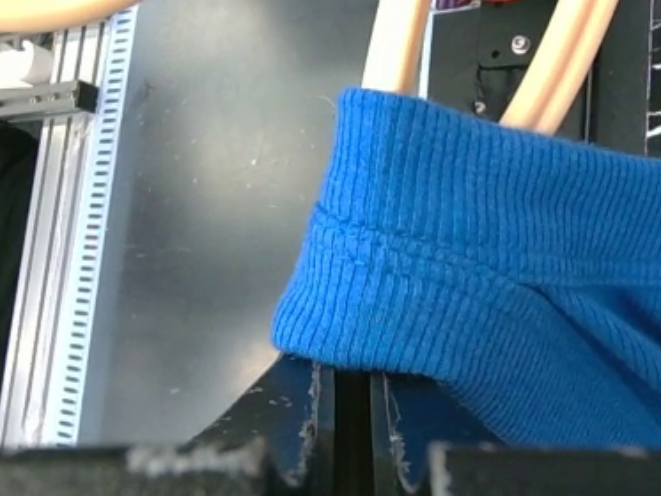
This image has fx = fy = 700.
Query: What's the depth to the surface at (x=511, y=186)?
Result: 10.1 cm.
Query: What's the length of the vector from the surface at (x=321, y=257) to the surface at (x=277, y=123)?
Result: 53.1 cm.
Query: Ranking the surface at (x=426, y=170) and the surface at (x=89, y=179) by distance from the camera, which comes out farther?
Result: The surface at (x=89, y=179).
